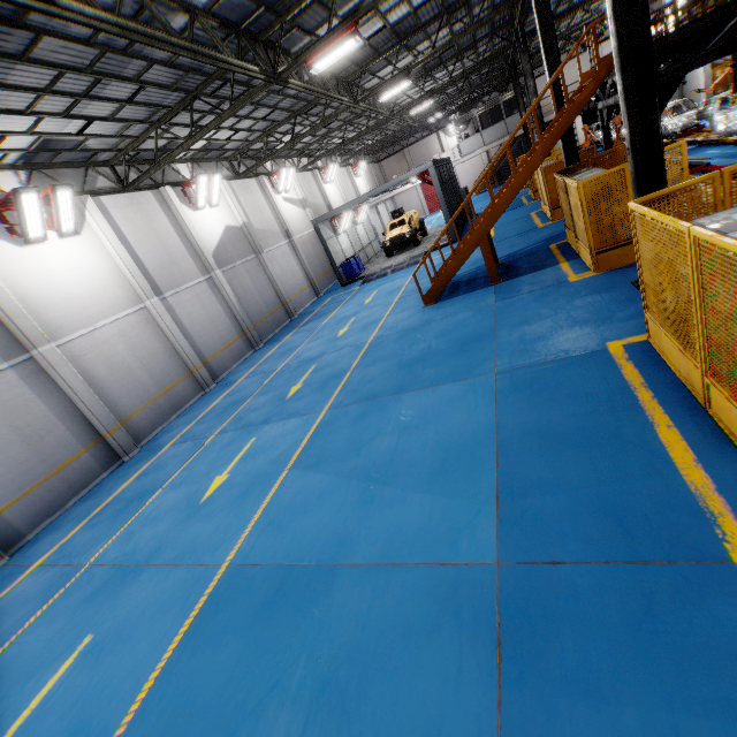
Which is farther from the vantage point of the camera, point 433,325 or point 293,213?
point 293,213

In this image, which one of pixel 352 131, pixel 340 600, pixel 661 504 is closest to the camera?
pixel 661 504

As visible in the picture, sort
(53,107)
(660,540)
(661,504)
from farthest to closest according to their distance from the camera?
(53,107)
(661,504)
(660,540)

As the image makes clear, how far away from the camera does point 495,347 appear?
319 inches

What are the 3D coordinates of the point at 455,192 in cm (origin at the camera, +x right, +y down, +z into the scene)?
(615, -1243, 2608)

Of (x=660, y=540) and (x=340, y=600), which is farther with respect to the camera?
(x=340, y=600)

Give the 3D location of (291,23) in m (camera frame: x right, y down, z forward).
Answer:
(-2.13, -9.57, 10.23)

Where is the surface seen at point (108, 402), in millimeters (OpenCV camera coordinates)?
(-8434, 1103, 11969)

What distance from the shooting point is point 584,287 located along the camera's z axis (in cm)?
888

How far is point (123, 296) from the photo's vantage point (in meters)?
13.2

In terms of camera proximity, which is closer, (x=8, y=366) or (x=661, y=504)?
(x=661, y=504)

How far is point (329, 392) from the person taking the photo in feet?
32.2

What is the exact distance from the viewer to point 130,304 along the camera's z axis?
13.4 meters

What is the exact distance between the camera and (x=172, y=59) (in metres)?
9.82

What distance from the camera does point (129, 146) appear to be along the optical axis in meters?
13.4

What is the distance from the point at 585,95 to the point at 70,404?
16.4 metres

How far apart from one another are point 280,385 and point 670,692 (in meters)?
10.9

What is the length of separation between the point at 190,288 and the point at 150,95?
690 cm

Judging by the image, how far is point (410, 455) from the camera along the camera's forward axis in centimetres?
605

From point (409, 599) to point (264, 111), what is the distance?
63.1 feet

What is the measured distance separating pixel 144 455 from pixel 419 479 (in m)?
10.0

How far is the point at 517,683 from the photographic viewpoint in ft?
9.70

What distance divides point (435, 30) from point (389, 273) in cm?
1096
